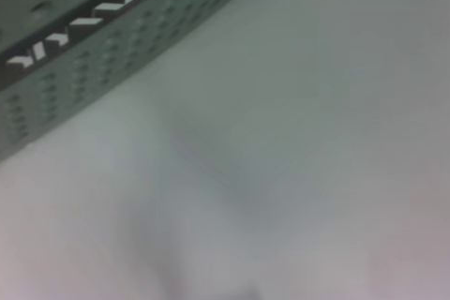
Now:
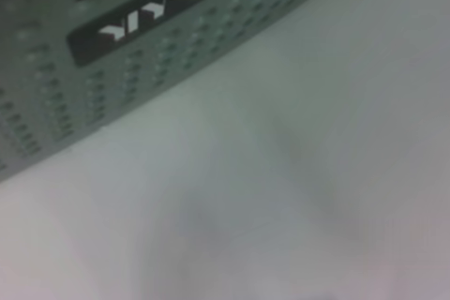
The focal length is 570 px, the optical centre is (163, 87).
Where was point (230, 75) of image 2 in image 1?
[148, 86]
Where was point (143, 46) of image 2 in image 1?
[55, 69]
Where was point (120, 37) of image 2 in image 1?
[29, 65]
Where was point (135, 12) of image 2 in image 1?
[39, 43]
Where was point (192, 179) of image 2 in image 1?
[118, 187]
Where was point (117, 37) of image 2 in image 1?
[26, 65]
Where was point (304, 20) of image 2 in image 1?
[214, 31]
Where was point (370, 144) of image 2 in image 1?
[279, 142]
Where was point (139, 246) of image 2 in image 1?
[70, 254]
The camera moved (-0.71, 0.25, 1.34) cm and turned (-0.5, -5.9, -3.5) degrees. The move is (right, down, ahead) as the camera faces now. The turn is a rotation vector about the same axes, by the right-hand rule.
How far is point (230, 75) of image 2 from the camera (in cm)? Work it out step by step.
In image 1: (148, 86)
Lens distortion: small
Without the rotation = (148, 86) rotated by (0.5, 5.9, 3.5) degrees = (207, 82)
Shift in x = 207 - 230 = -23 px
Pixels from centre = 207 - 163 = 44 px
Depth = (focal length × move right - pixels from centre × move ahead) / shift = (570 × (-0.71) - 44 × 1.34) / (-23) = (-404.7 - 58.96) / (-23) = -463.66 / (-23) = 20.2 cm
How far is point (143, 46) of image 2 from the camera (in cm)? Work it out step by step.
In image 1: (55, 69)
Lens distortion: small
Without the rotation = (55, 69) rotated by (0.5, 5.9, 3.5) degrees = (116, 60)
Shift in x = 116 - 143 = -27 px
Pixels from centre = 116 - 163 = -47 px
Depth = (focal length × move right - pixels from centre × move ahead) / shift = (570 × (-0.71) - (-47) × 1.34) / (-27) = (-404.7 - (-62.98)) / (-27) = -341.72 / (-27) = 12.7 cm
